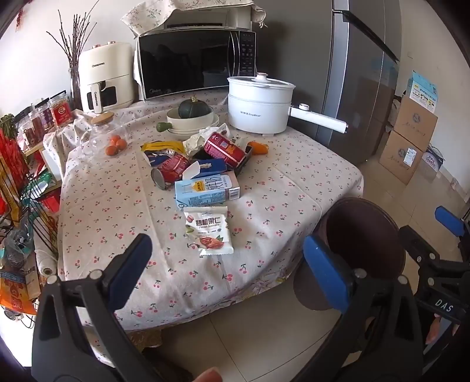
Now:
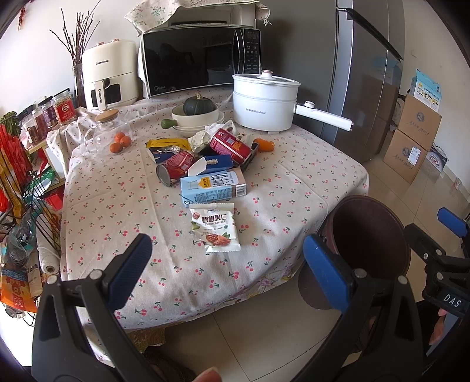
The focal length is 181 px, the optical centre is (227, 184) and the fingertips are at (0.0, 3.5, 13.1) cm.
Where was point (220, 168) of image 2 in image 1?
[214, 171]
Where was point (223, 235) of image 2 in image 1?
[216, 238]
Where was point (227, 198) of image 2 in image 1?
[220, 202]
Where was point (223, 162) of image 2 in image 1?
[216, 166]
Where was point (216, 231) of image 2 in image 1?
[210, 234]
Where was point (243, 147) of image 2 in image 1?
[237, 150]
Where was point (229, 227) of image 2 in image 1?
[223, 230]
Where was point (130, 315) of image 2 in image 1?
[126, 317]
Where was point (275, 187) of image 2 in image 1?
[269, 190]
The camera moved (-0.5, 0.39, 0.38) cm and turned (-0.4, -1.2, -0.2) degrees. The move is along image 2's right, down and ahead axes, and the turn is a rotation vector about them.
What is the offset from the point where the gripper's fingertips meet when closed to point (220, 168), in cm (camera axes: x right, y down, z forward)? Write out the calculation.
In image 1: (214, 171)
Lens distortion: small
With the camera's turn undone = (214, 171) rotated by (0.4, 1.2, 0.2) degrees = (218, 170)
Parallax in x = 218 − 220 = -2 px, too small to triangulate
Depth ≈ 32.3 cm
Right of the camera ≈ -1.2 cm
Down from the camera ≈ -3.0 cm
From the fingertips = (right, down, depth) − fingertips = (-1.2, -3.0, 32.3) − (0.0, 3.5, 13.1) = (-1.2, -6.5, 19.2) cm
Is that point where the fingertips would close? no
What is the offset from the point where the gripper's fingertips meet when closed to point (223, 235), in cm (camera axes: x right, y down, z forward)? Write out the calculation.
In image 1: (216, 238)
Lens distortion: small
With the camera's turn undone = (216, 238) rotated by (0.4, 1.2, 0.2) degrees = (220, 237)
Parallax in x = 220 − 223 = -3 px, too small to triangulate
Depth ≈ 27.4 cm
Right of the camera ≈ -0.6 cm
Down from the camera ≈ 7.9 cm
From the fingertips = (right, down, depth) − fingertips = (-0.6, 7.9, 27.4) − (0.0, 3.5, 13.1) = (-0.6, 4.4, 14.3) cm
Is that point where the fingertips would close? no
